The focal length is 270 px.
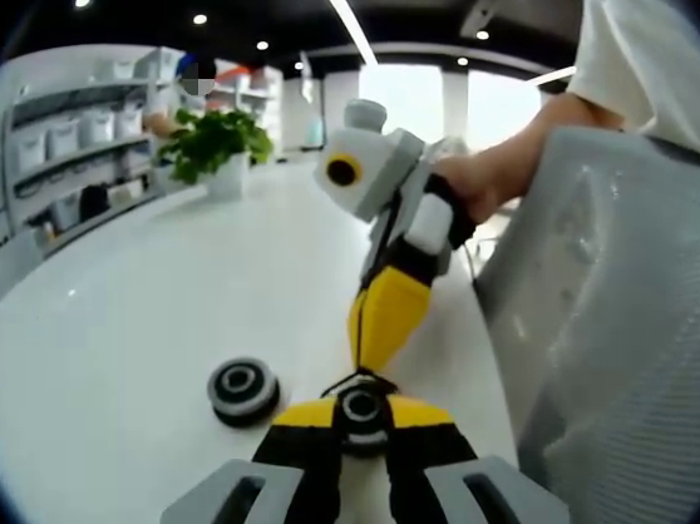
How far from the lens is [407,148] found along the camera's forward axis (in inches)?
6.62

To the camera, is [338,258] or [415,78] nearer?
[338,258]

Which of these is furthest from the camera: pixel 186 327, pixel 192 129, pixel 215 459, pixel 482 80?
pixel 482 80

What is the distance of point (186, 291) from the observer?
0.837 feet

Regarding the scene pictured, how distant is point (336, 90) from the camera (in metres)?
4.417

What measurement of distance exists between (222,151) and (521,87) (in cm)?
562.2

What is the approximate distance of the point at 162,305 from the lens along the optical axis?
23.1cm

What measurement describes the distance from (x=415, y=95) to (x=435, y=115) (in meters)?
0.534

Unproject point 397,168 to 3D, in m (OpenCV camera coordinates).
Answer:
(0.032, -0.064, 0.173)

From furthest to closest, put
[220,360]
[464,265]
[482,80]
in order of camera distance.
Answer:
[482,80], [464,265], [220,360]

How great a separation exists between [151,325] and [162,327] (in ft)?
0.059

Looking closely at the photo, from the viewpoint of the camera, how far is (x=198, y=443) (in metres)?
0.106

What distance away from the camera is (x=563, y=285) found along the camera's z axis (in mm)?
150

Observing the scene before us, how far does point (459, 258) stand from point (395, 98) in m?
5.064

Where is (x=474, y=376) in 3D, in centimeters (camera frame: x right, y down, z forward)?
(8.1, 7.4, 14.8)

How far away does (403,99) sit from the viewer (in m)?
4.253

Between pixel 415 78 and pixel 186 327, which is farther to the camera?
pixel 415 78

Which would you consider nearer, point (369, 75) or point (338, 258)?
point (338, 258)

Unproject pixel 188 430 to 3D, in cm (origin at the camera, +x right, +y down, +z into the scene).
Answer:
(-9.6, 9.7, 11.2)

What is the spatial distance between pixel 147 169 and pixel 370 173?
302.9 cm

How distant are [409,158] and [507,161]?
4.48 inches

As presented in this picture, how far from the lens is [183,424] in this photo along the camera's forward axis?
0.379 ft

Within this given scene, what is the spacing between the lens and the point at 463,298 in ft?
0.748
